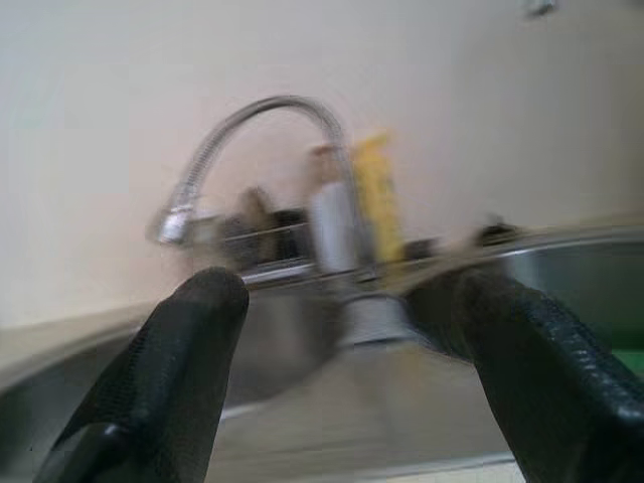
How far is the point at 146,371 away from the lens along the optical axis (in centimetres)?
6.1

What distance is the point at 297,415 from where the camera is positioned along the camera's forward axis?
0.241m

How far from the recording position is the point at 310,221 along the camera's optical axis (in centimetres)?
63.0

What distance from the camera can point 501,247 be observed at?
57.7 centimetres

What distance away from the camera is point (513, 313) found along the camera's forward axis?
2.99 inches

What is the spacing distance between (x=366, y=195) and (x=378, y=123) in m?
0.120

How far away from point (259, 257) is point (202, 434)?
1.839 feet

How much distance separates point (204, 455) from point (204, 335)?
0.075ft

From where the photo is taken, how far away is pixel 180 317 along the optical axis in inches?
2.86

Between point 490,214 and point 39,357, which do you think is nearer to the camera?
point 39,357

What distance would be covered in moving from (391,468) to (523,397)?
11.7 cm

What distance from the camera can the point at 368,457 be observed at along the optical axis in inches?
7.09

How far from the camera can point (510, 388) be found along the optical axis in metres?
0.077

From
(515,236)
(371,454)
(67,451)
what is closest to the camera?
(67,451)

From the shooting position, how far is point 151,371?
0.199 ft

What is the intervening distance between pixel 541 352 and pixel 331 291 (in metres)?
0.487

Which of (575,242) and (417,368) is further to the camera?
(575,242)

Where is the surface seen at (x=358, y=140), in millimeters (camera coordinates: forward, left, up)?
(644, -56, 157)

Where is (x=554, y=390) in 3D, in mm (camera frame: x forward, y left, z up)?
(64, -37, -24)

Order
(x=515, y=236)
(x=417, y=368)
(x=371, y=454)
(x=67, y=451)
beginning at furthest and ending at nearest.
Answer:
(x=515, y=236)
(x=417, y=368)
(x=371, y=454)
(x=67, y=451)

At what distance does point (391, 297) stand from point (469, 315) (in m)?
0.367

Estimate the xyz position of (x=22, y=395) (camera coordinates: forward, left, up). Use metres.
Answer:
(0.435, 0.322, -0.168)

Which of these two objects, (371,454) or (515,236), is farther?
(515,236)
